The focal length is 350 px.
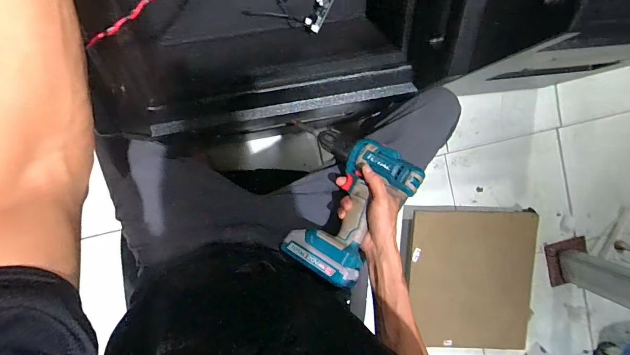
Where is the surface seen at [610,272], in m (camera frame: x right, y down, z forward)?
(0.864, 0.277, 1.009)

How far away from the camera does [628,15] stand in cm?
77.0

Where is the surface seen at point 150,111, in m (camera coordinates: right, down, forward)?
(-0.229, -0.091, 0.500)

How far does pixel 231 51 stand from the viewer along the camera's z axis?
0.585 m

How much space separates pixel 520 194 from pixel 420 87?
2.815 ft

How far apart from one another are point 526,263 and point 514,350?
0.971 ft

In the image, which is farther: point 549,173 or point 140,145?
point 549,173

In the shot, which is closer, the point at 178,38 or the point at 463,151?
the point at 178,38

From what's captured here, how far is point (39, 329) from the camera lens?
19.3 centimetres

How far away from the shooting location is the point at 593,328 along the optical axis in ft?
3.935

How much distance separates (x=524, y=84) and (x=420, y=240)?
625mm

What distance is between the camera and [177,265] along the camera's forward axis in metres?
0.489

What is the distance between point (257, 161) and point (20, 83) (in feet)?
2.750

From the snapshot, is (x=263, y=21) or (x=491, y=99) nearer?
(x=263, y=21)

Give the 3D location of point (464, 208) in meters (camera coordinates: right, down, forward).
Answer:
(0.491, 0.101, 1.146)

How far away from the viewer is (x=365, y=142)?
21.76 inches

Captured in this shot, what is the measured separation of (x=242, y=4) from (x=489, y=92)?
931mm

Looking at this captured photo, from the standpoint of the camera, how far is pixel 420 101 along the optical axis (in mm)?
586

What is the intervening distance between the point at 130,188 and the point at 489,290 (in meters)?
1.092

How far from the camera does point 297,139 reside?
1075 millimetres

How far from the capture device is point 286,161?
1.084 metres
